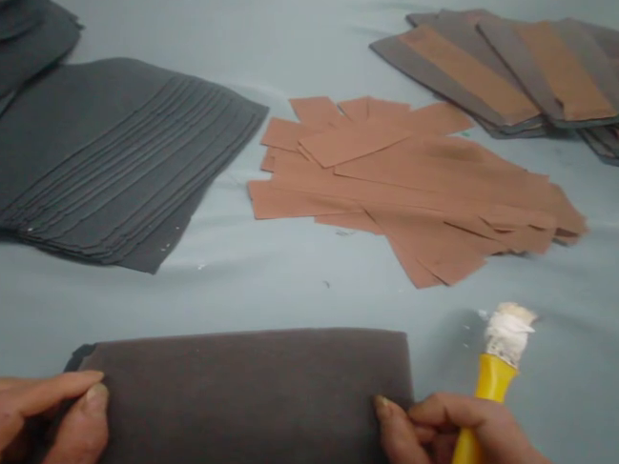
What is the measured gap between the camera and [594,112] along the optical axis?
1.251ft

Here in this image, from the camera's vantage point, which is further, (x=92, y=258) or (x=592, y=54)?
(x=592, y=54)

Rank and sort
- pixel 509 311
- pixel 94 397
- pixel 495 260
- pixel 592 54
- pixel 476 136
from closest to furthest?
pixel 94 397
pixel 509 311
pixel 495 260
pixel 476 136
pixel 592 54

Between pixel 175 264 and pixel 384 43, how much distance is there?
17.07 inches

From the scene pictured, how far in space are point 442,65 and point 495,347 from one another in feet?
1.349

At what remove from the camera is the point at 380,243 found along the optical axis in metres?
0.264

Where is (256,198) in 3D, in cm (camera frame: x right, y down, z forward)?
(-4.6, -3.7, 25.2)

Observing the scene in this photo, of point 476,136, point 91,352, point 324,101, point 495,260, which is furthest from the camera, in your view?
point 476,136

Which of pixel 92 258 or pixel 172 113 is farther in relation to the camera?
pixel 172 113

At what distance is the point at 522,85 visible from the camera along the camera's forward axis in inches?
15.62

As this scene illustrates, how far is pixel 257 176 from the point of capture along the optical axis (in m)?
0.263

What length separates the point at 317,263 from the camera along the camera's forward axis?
24.1 centimetres

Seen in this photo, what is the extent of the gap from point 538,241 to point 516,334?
12.5 cm

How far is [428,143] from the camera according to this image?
0.313 meters

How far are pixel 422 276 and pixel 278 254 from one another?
120 mm

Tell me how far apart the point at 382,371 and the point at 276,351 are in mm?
75

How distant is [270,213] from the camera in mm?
249

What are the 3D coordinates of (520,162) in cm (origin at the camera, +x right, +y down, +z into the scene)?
(23.0, -10.2, 37.3)

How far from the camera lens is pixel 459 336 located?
24.3 cm

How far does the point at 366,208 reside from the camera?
0.272 meters

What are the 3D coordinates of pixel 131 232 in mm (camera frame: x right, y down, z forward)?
(-125, 1, 198)

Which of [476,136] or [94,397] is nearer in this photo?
[94,397]

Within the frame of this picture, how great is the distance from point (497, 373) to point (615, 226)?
266mm
